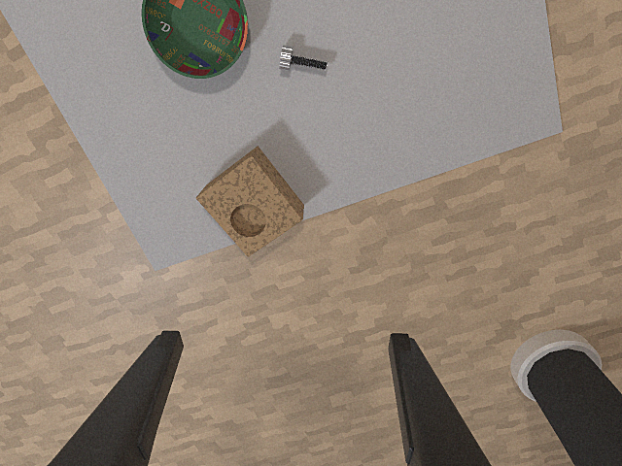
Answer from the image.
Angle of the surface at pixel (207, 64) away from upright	41°
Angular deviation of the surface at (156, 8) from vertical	32°
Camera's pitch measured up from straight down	24°
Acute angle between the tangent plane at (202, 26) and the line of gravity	90°
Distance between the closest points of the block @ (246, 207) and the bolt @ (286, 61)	6.9 cm
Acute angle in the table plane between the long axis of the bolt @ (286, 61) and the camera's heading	82°
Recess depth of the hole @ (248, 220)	1.2 cm
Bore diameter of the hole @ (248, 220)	3.2 cm
